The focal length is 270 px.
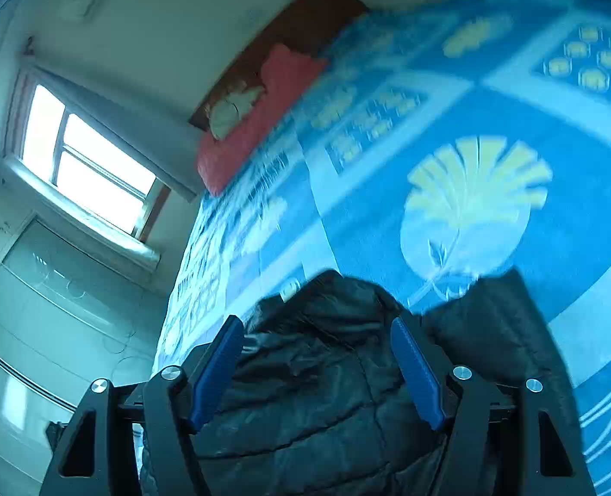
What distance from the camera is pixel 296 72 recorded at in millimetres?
930

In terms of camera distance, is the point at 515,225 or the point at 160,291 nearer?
the point at 515,225

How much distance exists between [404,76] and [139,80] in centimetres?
161.1

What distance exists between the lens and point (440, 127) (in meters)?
0.220

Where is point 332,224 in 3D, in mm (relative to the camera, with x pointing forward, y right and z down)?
(291, 30, -27)

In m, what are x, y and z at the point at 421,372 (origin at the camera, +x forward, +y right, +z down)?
(0.072, 0.037, 0.040)

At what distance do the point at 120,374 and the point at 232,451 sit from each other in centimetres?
216.1

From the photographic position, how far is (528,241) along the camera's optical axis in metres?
0.115

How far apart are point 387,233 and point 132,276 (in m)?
2.555

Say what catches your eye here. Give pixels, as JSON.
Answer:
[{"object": "window", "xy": [85, 165]}]

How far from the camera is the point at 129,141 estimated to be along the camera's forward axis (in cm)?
125.8

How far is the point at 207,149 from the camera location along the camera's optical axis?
119.2 centimetres

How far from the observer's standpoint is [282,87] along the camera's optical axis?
958 millimetres

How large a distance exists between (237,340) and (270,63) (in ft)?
4.380

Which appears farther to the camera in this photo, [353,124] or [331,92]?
[331,92]

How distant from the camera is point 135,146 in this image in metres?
1.284

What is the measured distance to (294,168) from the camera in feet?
1.614

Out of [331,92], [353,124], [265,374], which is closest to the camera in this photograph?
[265,374]
